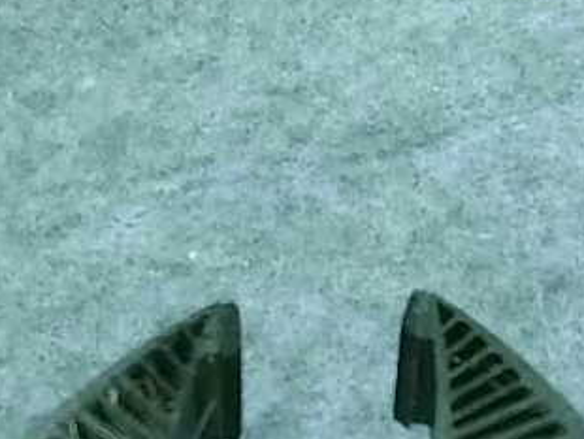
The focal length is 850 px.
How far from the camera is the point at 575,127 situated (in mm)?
205

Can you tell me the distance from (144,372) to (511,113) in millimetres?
129

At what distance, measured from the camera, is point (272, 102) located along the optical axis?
216 millimetres

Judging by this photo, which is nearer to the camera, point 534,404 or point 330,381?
point 534,404

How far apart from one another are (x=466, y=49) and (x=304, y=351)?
0.09m

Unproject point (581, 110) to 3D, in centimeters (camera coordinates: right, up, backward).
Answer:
(7.1, 2.7, -20.7)

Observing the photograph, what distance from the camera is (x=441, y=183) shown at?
20.2 cm

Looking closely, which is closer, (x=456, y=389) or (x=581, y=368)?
(x=456, y=389)

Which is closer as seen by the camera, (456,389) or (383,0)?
(456,389)

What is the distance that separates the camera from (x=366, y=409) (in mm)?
184

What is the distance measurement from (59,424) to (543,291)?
121 mm

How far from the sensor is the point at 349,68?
0.22m

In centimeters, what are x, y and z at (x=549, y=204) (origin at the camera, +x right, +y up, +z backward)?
(6.0, 0.4, -19.7)

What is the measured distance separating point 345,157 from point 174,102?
0.05m

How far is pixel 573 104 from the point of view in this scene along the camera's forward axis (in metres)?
0.21

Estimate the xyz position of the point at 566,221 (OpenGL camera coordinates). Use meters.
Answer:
(0.063, 0.000, -0.195)

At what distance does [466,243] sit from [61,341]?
9.4 cm

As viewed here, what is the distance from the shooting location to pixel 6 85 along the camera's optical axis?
0.23m

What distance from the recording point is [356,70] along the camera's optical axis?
0.714ft

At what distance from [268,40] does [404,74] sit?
0.124ft

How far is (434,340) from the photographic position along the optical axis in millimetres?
118
